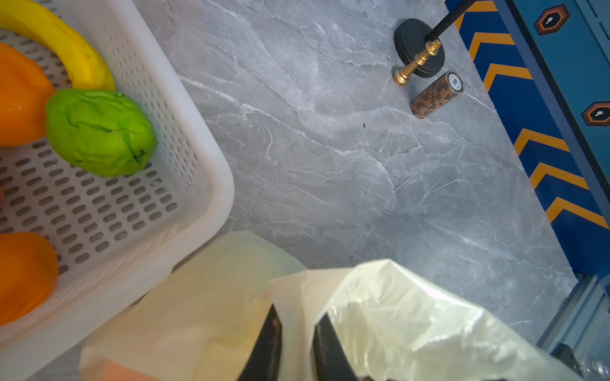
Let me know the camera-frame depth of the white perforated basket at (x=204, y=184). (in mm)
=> It's 163 mm away.
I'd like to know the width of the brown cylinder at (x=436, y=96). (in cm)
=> roughly 3.7 cm
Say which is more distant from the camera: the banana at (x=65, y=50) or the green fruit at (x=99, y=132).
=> Probably the banana.
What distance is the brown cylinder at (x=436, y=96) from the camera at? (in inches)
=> 13.7 in or so.
